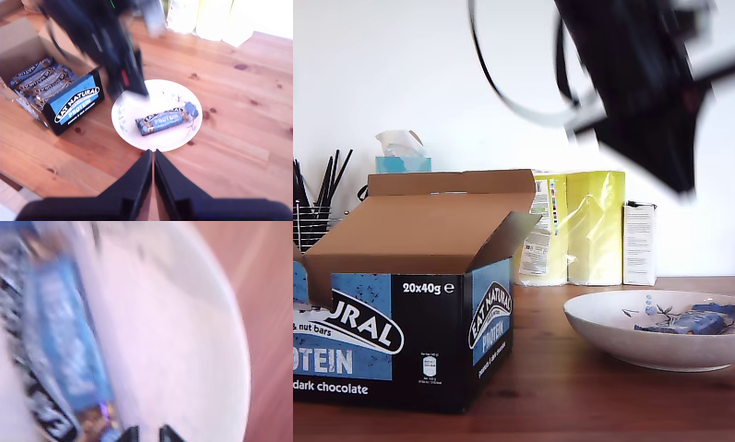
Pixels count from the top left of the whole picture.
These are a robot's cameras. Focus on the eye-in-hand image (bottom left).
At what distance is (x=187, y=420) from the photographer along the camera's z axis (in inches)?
8.84

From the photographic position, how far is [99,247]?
0.751 ft

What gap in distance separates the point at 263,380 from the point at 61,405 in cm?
10.2

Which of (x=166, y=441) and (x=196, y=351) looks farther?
(x=196, y=351)

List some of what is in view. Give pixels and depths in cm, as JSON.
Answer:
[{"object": "plate", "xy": [201, 320], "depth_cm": 22.2}, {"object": "snackbar", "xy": [57, 325], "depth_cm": 20.6}]

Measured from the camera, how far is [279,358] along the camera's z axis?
9.60 inches

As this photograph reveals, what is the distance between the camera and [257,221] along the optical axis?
24.8 centimetres

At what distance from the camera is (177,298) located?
0.23 m

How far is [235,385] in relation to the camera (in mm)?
210

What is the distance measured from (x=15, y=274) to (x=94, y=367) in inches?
2.09

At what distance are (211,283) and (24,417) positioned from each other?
105 millimetres

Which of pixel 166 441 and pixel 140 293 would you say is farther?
pixel 140 293

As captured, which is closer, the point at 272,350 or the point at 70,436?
the point at 70,436

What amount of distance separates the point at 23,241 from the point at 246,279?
0.362 ft

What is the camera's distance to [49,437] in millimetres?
204

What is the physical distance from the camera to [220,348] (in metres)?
0.22

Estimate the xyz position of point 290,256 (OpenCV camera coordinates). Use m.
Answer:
(0.073, -0.038, 0.248)

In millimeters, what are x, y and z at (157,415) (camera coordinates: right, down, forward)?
(5, 39, 227)
